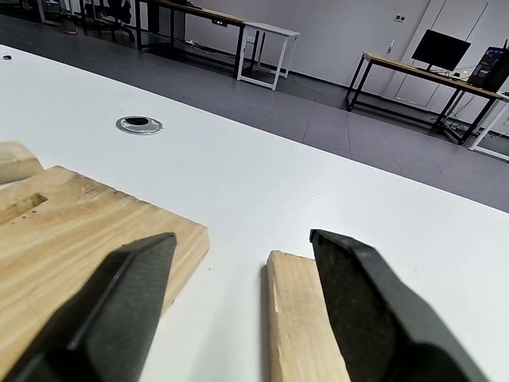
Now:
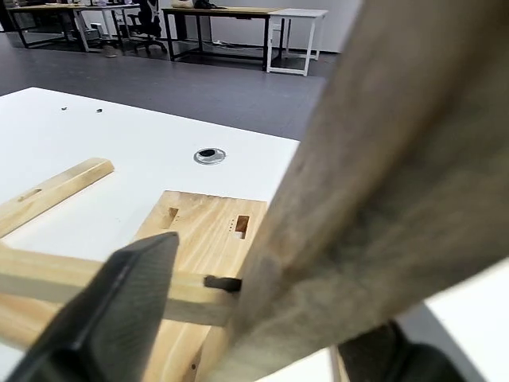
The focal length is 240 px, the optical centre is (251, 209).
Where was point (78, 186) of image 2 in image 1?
out of view
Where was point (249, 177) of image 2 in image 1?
[179, 160]
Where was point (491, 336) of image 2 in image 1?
out of view
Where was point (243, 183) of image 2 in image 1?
[169, 166]
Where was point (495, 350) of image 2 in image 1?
out of view
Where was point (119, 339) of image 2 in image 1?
on the gripper
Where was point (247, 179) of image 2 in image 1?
[176, 162]
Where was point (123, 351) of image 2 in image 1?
on the gripper
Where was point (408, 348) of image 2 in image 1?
on the gripper
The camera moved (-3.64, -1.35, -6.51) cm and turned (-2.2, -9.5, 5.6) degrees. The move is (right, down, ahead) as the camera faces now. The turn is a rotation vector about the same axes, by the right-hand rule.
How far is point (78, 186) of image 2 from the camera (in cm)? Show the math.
Same point in image 1: out of view, so can't triangulate
Estimated depth ~ 31.8 cm
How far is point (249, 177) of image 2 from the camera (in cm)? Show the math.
Same point in image 1: (179, 160)
Lens distortion: small
Without the rotation = (179, 160) rotated by (2.2, 9.5, -5.6) degrees = (216, 157)
Shift in x = 216 - 249 = -33 px
Pixels from centre = 216 - 251 = -35 px
Depth = (focal length * move right - pixels from centre * move ahead) / shift = (240 * (-3.64) - (-35) * (-6.51)) / (-33) = (-873.6 - 227.85) / (-33) = -1101.45 / (-33) = 33.4 cm
